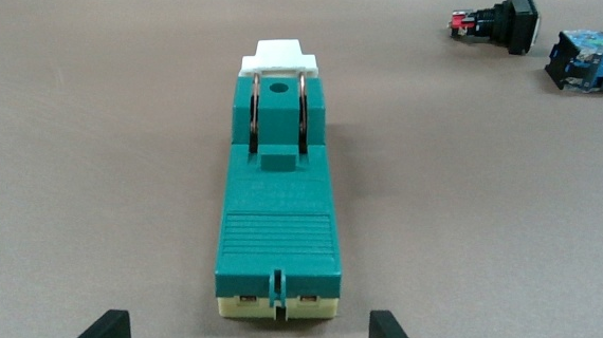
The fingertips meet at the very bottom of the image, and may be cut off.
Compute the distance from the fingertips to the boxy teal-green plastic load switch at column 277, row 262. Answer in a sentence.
Distance is 4.3 cm.
